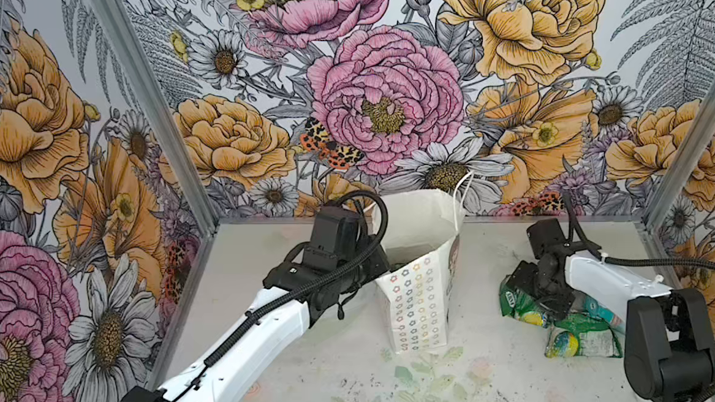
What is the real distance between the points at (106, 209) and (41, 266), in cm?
18.7
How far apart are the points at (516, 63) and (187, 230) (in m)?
0.88
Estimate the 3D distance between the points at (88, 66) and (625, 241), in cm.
124.2
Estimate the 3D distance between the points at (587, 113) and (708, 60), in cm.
24.4
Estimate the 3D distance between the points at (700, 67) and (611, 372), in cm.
65.7
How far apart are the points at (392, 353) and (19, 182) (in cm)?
68.3
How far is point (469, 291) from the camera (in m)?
1.07
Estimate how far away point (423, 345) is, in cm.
96.6
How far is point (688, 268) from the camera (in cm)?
112.8
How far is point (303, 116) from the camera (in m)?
1.04
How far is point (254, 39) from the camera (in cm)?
91.3
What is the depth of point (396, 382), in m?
0.95
